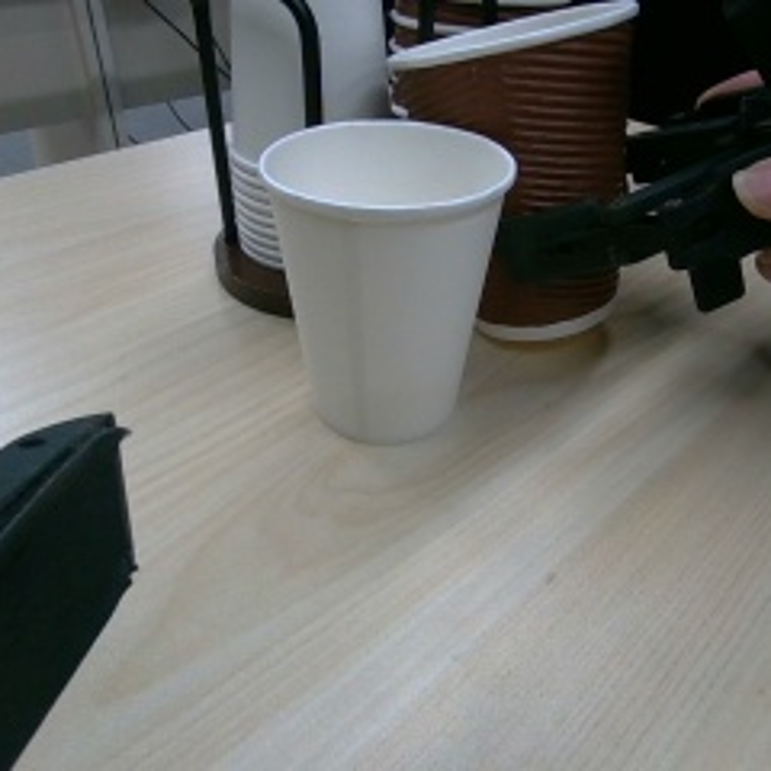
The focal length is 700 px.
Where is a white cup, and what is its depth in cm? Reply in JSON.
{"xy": [390, 274], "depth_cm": 20.4}
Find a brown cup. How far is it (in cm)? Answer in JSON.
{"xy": [541, 178], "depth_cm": 24.9}
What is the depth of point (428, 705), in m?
0.17
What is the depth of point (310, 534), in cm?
20.9
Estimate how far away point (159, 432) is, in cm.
24.2
